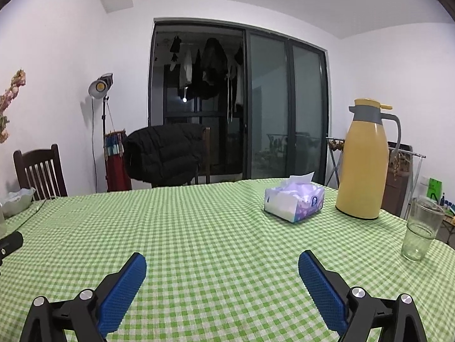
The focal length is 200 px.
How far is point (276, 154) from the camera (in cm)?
229.0
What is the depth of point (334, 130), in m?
2.307
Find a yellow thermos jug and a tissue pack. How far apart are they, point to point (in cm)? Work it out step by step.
Yellow thermos jug: pixel (365, 161), depth ≈ 37.4 cm
Tissue pack: pixel (298, 198), depth ≈ 38.2 cm
Gap across the image ≈ 20.9 cm
Depth gap = 38.2 - 37.4 = 0.8 cm
Straight-line distance = √(gap across the image² + depth gap²) = √(20.9² + 0.8²) = 20.9 cm
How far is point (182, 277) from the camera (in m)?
0.247
